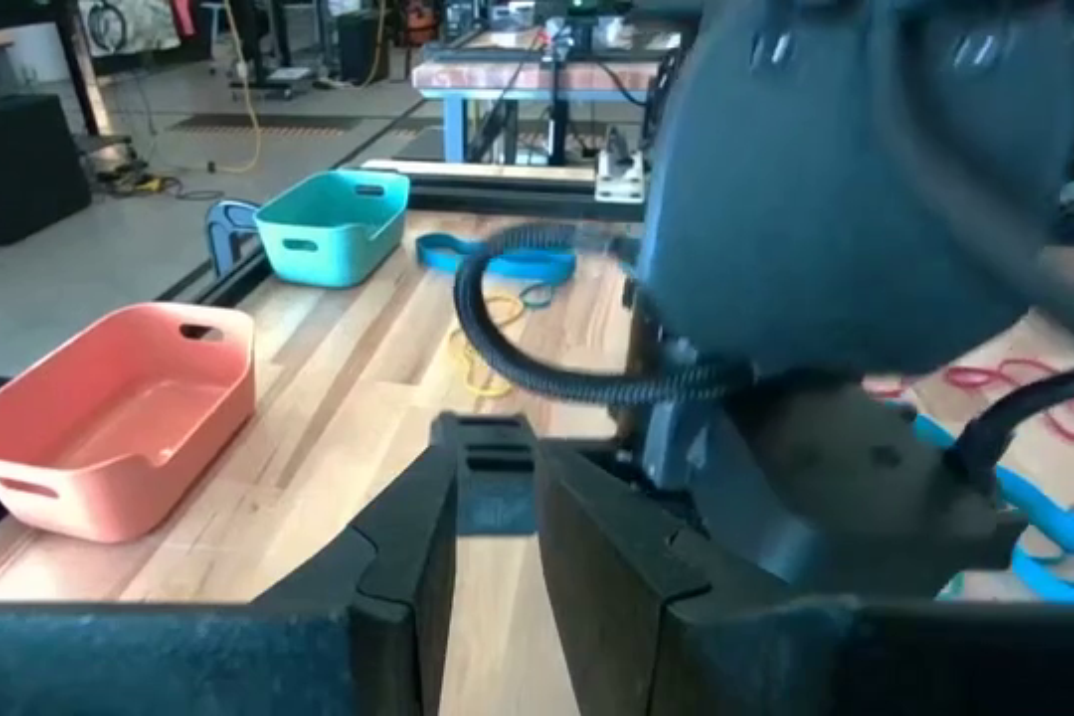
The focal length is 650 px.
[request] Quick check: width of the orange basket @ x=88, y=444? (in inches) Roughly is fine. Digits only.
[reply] 6
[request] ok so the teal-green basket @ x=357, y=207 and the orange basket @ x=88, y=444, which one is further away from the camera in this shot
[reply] teal-green basket
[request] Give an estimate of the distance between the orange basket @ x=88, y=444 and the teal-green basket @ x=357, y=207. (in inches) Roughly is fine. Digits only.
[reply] 14
